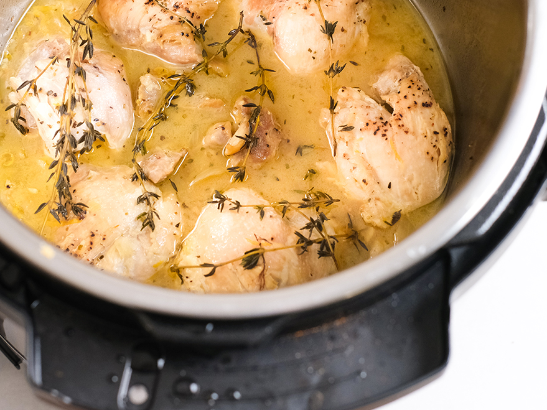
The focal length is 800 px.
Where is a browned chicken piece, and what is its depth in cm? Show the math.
Position in the image: (391, 144)
Endpoints: (390, 223), (394, 55)
Apparent span = √((394 − 390)² + (223 − 55)²) = 168 px
Real span ≈ 7.6 cm
Distance from the camera = focal length × real span ÷ apparent span = 800 × 7.6 ÷ 168 = 36.2 cm
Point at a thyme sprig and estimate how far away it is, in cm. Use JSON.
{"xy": [65, 114], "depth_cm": 35.9}
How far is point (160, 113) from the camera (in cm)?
37.6
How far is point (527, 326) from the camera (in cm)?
41.8
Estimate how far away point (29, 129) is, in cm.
37.7
